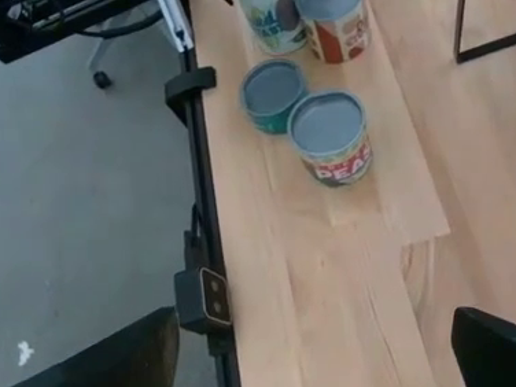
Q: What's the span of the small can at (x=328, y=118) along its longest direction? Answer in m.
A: About 0.080 m
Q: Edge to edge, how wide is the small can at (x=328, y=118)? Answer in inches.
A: About 2.2 in
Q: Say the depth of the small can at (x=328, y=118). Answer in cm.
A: About 36.4 cm
